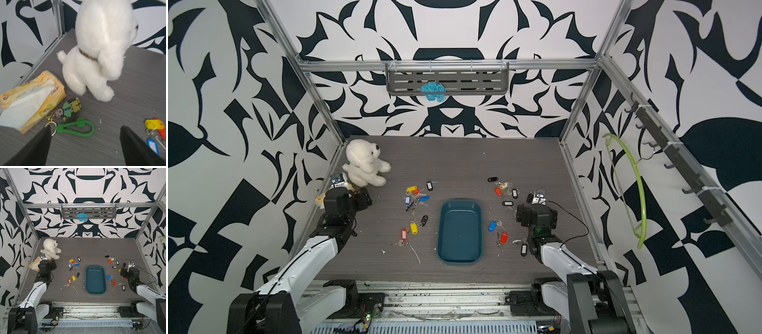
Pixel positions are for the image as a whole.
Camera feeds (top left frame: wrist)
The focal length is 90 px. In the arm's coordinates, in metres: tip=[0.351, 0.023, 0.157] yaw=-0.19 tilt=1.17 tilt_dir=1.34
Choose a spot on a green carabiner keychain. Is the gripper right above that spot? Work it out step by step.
Green carabiner keychain: at (75, 129)
Going straight down, the gripper lands at: (77, 148)
Offset right in the image ≈ -0.008 m
Offset up in the image ≈ 0.036 m
Image right, in the arm's axes = (cos(yaw), sin(yaw)) = (cos(-0.19), sin(-0.19)) = (0.982, -0.189)
Image up, in the arm's axes = (-sin(yaw), cos(yaw)) = (0.189, 0.982)
Move = offset right × image right + offset up × image up = -0.008 × (0.982, -0.189) + 0.036 × (0.189, 0.982) = (-0.001, 0.037) m
New position = tip + move = (0.351, 0.023) + (-0.001, 0.037) = (0.350, 0.060) m
Length of the move = √((-0.001)² + 0.037²) = 0.037 m
Lined up (within 0.02 m)? 0.037 ≥ 0.02, so no
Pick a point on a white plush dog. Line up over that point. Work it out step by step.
White plush dog: at (97, 50)
Going straight down, the gripper lands at: (77, 148)
Offset right in the image ≈ 0.023 m
Offset up in the image ≈ 0.118 m
Image right, in the arm's axes = (cos(yaw), sin(yaw)) = (cos(-0.19), sin(-0.19)) = (0.982, -0.189)
Image up, in the arm's axes = (-sin(yaw), cos(yaw)) = (0.189, 0.982)
Move = offset right × image right + offset up × image up = 0.023 × (0.982, -0.189) + 0.118 × (0.189, 0.982) = (0.045, 0.112) m
New position = tip + move = (0.351, 0.023) + (0.045, 0.112) = (0.396, 0.135) m
Length of the move = √(0.045² + 0.112²) = 0.121 m
Lined up to begin with (within 0.02 m)? 0.121 ≥ 0.02, so no
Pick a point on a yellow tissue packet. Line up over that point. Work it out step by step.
Yellow tissue packet: at (30, 100)
Going straight down, the gripper lands at: (77, 148)
Offset right in the image ≈ -0.111 m
Offset up in the image ≈ 0.078 m
Image right, in the arm's axes = (cos(yaw), sin(yaw)) = (cos(-0.19), sin(-0.19)) = (0.982, -0.189)
Image up, in the arm's axes = (-sin(yaw), cos(yaw)) = (0.189, 0.982)
Move = offset right × image right + offset up × image up = -0.111 × (0.982, -0.189) + 0.078 × (0.189, 0.982) = (-0.094, 0.098) m
New position = tip + move = (0.351, 0.023) + (-0.094, 0.098) = (0.257, 0.121) m
Length of the move = √((-0.094)² + 0.098²) = 0.136 m
Lined up to begin with (within 0.02 m)? 0.136 ≥ 0.02, so no
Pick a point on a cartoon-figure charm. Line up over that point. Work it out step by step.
Cartoon-figure charm: at (69, 109)
Going straight down, the gripper lands at: (77, 148)
Offset right in the image ≈ -0.023 m
Offset up in the image ≈ 0.073 m
Image right, in the arm's axes = (cos(yaw), sin(yaw)) = (cos(-0.19), sin(-0.19)) = (0.982, -0.189)
Image up, in the arm's axes = (-sin(yaw), cos(yaw)) = (0.189, 0.982)
Move = offset right × image right + offset up × image up = -0.023 × (0.982, -0.189) + 0.073 × (0.189, 0.982) = (-0.009, 0.076) m
New position = tip + move = (0.351, 0.023) + (-0.009, 0.076) = (0.342, 0.099) m
Length of the move = √((-0.009)² + 0.076²) = 0.077 m
Lined up to begin with (within 0.02 m)? 0.077 ≥ 0.02, so no
